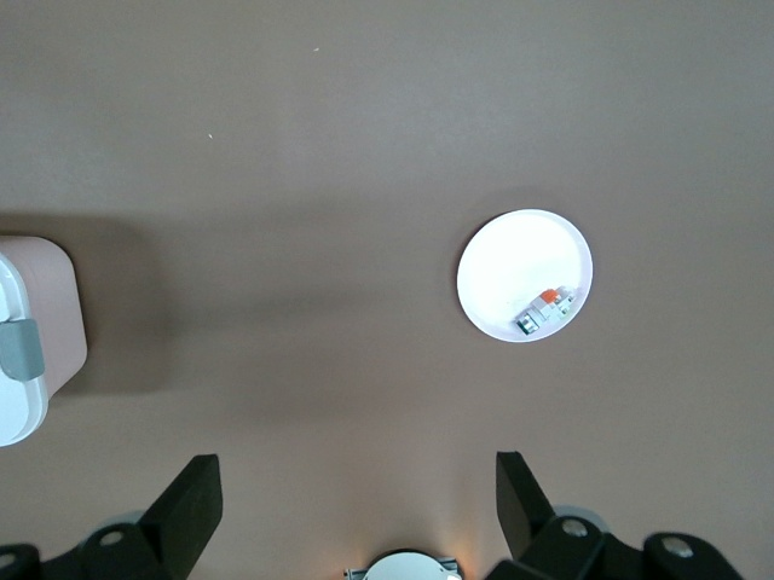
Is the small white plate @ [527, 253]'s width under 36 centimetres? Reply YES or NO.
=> YES
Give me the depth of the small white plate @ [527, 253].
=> The z-distance from the camera to the small white plate @ [527, 253] is 63.6 centimetres.
